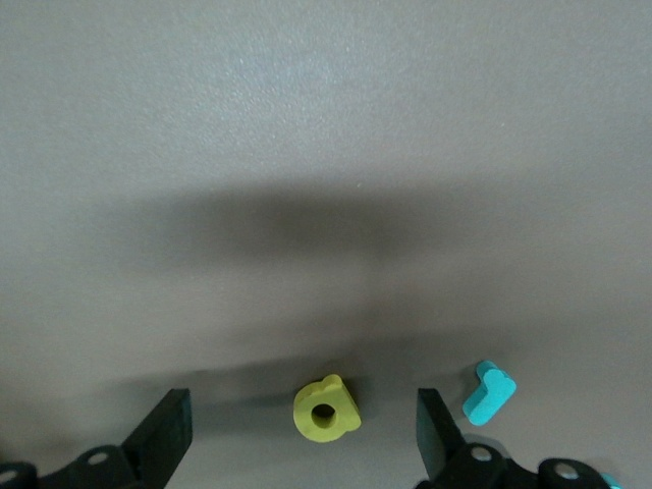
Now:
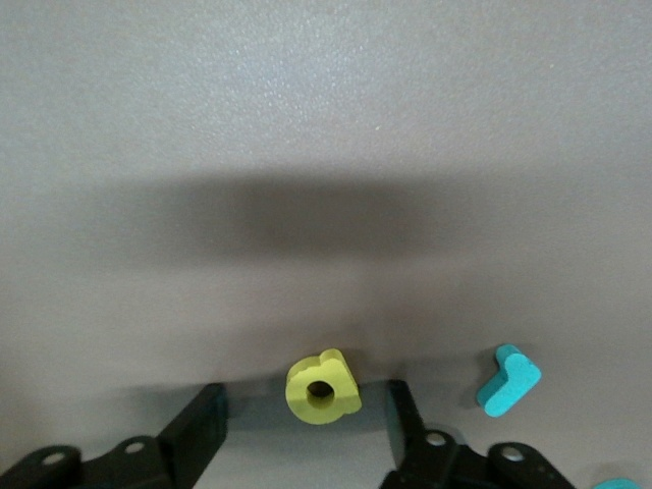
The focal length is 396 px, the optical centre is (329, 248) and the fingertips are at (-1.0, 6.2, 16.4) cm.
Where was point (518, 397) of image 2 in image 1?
[497, 408]
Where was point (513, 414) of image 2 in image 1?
[494, 422]
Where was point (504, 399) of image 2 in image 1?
[486, 410]
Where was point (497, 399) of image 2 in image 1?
[480, 410]
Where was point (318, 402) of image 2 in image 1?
[322, 422]
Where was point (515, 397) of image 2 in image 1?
[495, 408]
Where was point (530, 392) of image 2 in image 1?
[507, 403]
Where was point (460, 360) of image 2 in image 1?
[446, 375]
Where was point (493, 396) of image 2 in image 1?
[476, 407]
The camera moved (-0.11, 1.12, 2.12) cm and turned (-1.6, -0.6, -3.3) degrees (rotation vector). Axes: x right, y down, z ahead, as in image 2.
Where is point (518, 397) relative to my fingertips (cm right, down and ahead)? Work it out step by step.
In image 1: (497, 408)
Lens distortion: small
Corrected for the turn = (497, 408) rotated by (1.6, 0.6, 3.3) degrees = (491, 405)
Disparity in x = 491 - 518 = -27 px
Pixels from centre = 491 - 329 = 162 px
Depth = (focal length * move right - pixels from centre * move ahead) / disparity = (396 * (-0.11) - 162 * 2.12) / (-27) = (-43.56 - 343.44) / (-27) = -387 / (-27) = 14.3 cm
Right of the camera = (x - centre x) * depth / focal length = (518 - 329) * 14.3 / 396 = 6.8 cm
Down from the camera = (y - centre y) * depth / focal length = (397 - 248) * 14.3 / 396 = 5.4 cm
Offset = (right, down, depth) - fingertips = (6.8, 5.4, 14.3) - (-1.0, 6.2, 16.4) = (7.8, -0.8, -2.1) cm
Would closing now pinch that exact spot? no
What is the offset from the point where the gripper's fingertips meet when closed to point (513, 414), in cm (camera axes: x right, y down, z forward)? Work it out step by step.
In image 1: (494, 422)
Lens distortion: small
Corrected for the turn = (494, 422) rotated by (1.6, 0.6, 3.3) degrees = (487, 419)
Disparity in x = 487 - 513 = -26 px
Pixels from centre = 487 - 329 = 158 px
Depth = (focal length * move right - pixels from centre * move ahead) / disparity = (396 * (-0.11) - 158 * 2.12) / (-26) = (-43.56 - 334.96) / (-26) = -378.52 / (-26) = 14.6 cm
Right of the camera = (x - centre x) * depth / focal length = (513 - 329) * 14.6 / 396 = 6.8 cm
Down from the camera = (y - centre y) * depth / focal length = (414 - 248) * 14.6 / 396 = 6.1 cm
Offset = (right, down, depth) - fingertips = (6.8, 6.1, 14.6) - (-1.0, 6.2, 16.4) = (7.8, -0.1, -1.8) cm
Would closing now pinch that exact spot? no
